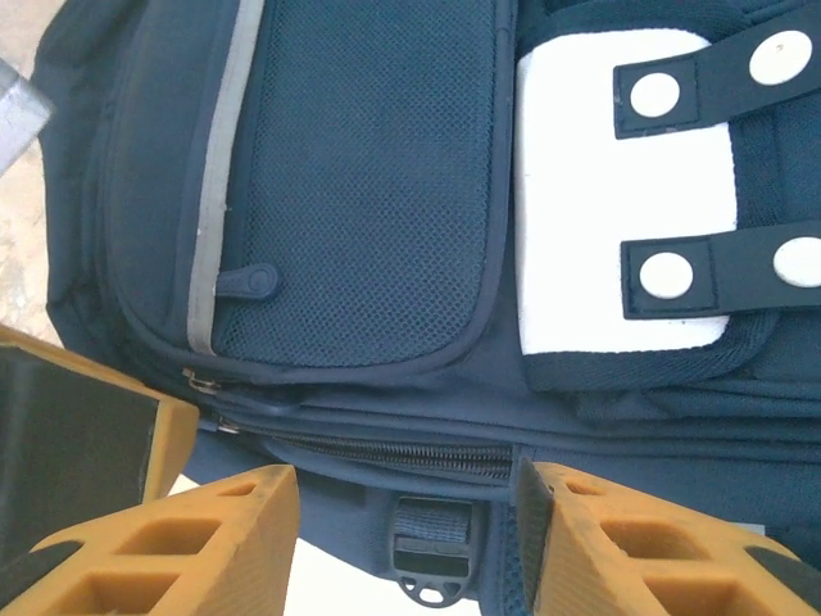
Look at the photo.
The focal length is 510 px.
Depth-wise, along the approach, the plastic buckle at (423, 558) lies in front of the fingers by 45 millimeters.
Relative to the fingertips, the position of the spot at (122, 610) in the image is lower.
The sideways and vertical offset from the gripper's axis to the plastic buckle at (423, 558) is 4 millimeters to the right and 81 millimeters down.
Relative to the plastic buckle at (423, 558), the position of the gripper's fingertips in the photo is higher.
